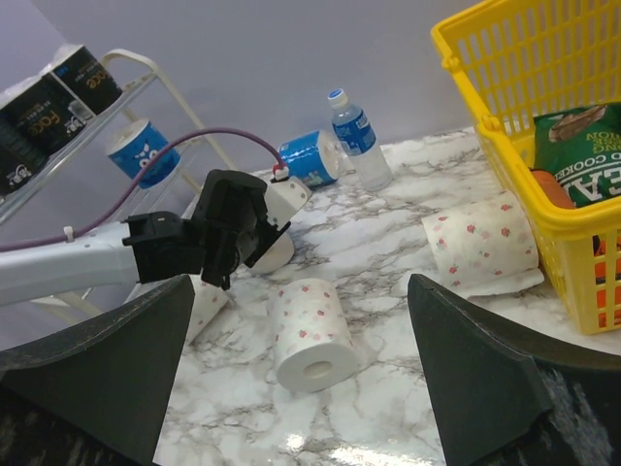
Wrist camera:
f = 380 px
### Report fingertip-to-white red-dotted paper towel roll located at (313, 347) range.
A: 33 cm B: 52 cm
A

